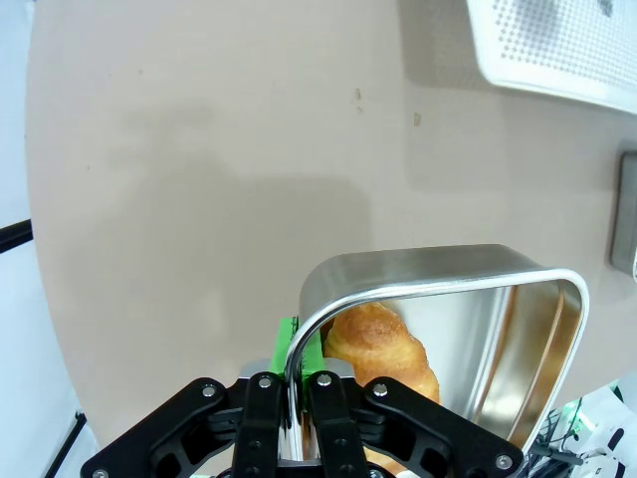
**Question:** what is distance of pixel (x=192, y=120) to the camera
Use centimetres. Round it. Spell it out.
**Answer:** twenty-eight centimetres

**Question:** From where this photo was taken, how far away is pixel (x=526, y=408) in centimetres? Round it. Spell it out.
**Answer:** sixteen centimetres

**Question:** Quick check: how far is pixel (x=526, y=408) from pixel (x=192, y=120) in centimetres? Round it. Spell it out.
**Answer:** thirty-one centimetres

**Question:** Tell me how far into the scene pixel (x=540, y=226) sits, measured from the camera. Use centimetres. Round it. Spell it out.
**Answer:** thirty-six centimetres

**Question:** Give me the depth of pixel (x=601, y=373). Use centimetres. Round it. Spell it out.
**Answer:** forty-six centimetres

